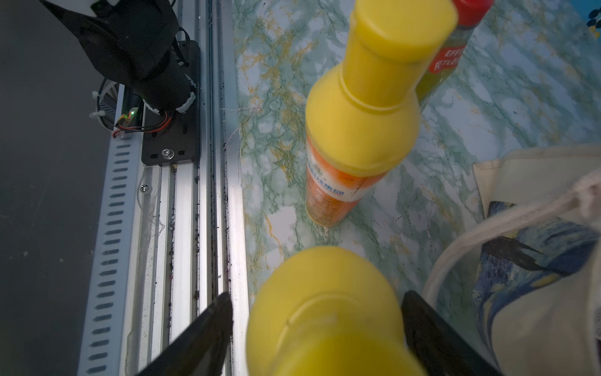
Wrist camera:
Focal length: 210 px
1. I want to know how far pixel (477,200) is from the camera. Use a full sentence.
The z-distance from the camera to pixel (477,200) is 0.297 m.
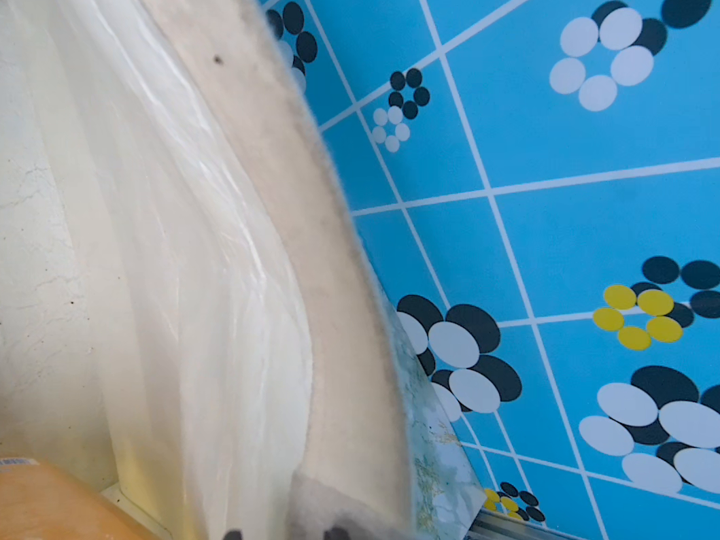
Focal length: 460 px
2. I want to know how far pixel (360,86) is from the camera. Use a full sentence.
The z-distance from the camera to pixel (360,86) is 0.424 m.
